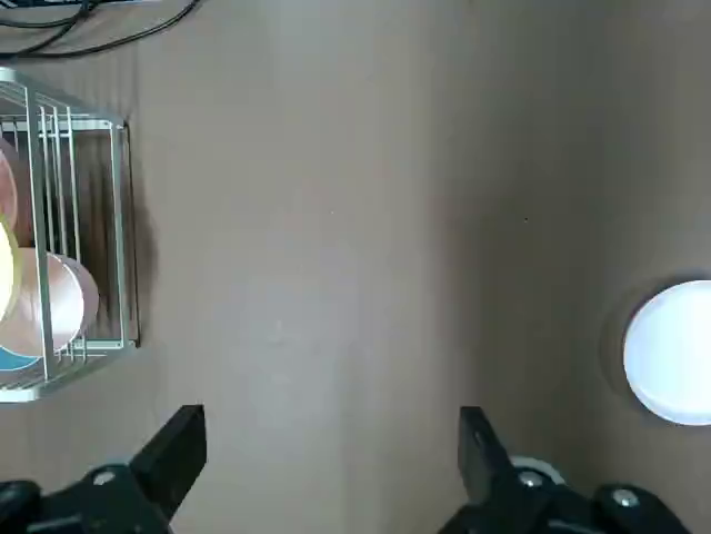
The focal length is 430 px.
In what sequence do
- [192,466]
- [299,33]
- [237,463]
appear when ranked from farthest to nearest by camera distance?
[237,463], [299,33], [192,466]

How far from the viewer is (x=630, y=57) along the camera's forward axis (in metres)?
0.532

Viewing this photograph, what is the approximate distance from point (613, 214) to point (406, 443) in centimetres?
40.4

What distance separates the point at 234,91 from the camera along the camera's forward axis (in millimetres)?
558

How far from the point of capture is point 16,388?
421mm

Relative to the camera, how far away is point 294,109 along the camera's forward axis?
0.557 metres

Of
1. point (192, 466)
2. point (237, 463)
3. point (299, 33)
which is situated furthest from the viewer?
point (237, 463)

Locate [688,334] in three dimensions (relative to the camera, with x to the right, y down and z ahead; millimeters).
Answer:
(426, 79, 550)

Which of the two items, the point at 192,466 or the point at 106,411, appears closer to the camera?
the point at 192,466

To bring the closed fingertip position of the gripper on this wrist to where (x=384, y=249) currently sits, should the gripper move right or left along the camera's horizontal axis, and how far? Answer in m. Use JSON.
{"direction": "right", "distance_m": 0.044}

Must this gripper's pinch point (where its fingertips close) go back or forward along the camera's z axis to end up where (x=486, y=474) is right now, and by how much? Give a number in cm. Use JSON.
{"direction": "back", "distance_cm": 5.0}

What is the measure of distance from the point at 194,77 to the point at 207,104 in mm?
38

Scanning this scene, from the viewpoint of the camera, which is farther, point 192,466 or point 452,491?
point 452,491

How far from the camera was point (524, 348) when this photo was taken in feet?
1.855

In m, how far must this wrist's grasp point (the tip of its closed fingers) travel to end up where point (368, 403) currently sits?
0.442

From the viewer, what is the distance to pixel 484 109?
1.790 feet

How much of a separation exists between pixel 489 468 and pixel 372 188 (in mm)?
482

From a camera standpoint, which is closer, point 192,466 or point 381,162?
point 192,466

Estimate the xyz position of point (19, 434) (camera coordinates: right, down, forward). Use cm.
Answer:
(-47.9, 22.9, 60.6)

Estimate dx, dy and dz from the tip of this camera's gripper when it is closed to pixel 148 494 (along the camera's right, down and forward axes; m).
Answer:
(-0.043, 0.004, -0.051)

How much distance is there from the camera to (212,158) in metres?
0.565

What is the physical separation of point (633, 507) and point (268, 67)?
589 mm

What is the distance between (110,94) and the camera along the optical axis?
565 mm

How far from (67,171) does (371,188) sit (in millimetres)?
407

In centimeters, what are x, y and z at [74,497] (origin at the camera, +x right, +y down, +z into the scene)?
(-6.0, 4.8, 9.1)

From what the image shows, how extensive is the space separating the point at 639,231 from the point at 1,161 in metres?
0.756

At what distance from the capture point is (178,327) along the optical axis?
58.5 cm
